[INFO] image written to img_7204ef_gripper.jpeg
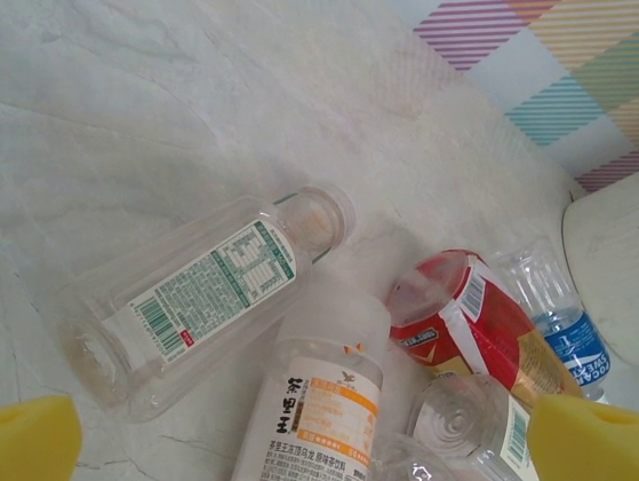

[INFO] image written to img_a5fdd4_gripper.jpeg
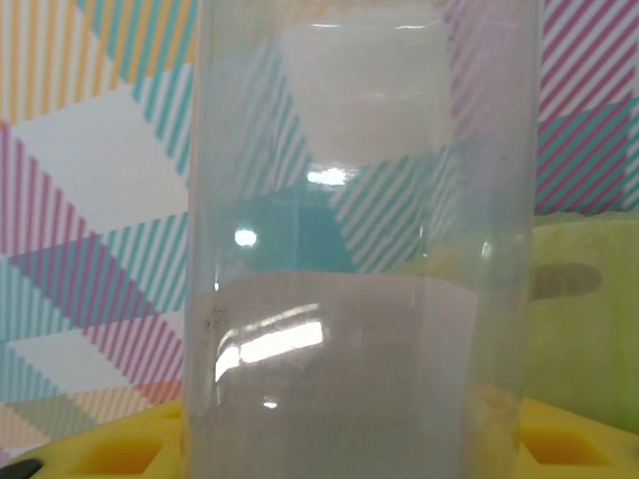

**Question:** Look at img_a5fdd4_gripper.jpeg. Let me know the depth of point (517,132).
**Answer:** Somewhere near 242 millimeters.

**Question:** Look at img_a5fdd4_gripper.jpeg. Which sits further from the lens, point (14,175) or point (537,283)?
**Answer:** Farther: point (14,175)

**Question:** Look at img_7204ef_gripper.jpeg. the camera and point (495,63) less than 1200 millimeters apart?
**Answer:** Yes.

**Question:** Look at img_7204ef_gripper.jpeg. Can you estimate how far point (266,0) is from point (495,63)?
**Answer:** I get 311 millimeters.

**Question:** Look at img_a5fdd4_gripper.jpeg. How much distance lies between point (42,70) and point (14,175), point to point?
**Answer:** About 85 millimeters.

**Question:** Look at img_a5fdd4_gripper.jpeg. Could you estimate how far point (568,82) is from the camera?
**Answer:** Around 227 millimeters.

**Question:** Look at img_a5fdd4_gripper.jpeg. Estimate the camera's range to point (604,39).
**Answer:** The camera is 213 millimeters from point (604,39).

